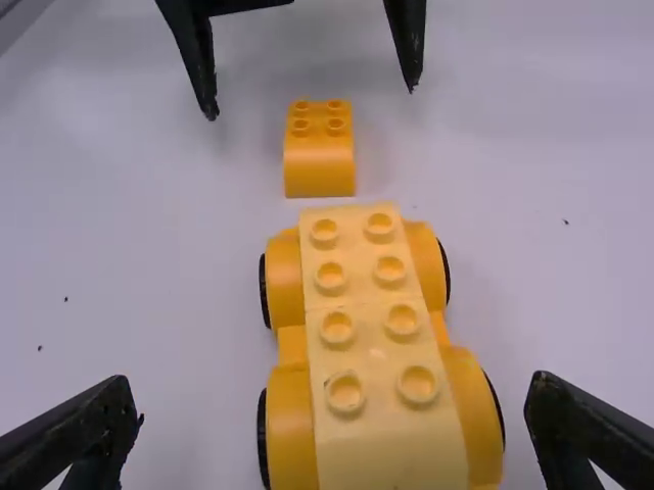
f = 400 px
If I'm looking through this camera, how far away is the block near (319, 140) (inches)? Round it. around 7 inches
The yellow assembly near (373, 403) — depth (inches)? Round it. around 4 inches
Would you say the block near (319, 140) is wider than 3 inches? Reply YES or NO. NO
